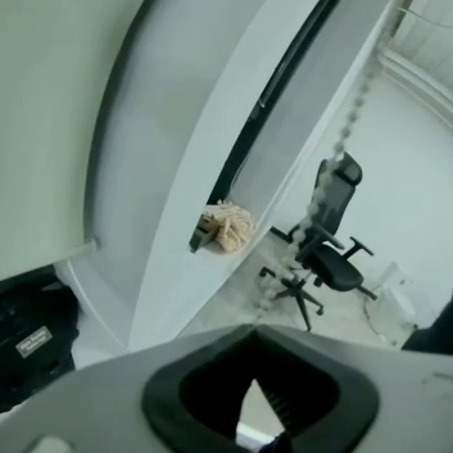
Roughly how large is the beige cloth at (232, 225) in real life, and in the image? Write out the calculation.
Real span ≈ 23.4 cm
Opposite edges: (220, 201), (243, 247)
Apparent span = sqrt((243 - 220)^2 + (247 - 201)^2) = 51 px
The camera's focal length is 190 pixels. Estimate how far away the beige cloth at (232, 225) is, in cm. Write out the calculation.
Distance = focal length * real span / apparent span = 190 * 23.4 / 51 = 87.2 cm
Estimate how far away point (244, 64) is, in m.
0.14
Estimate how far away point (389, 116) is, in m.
1.66
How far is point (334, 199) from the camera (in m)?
1.31
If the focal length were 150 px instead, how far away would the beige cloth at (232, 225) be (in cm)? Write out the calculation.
Distance = focal length * real span / apparent span = 150 * 23.4 / 51 = 68.8 cm
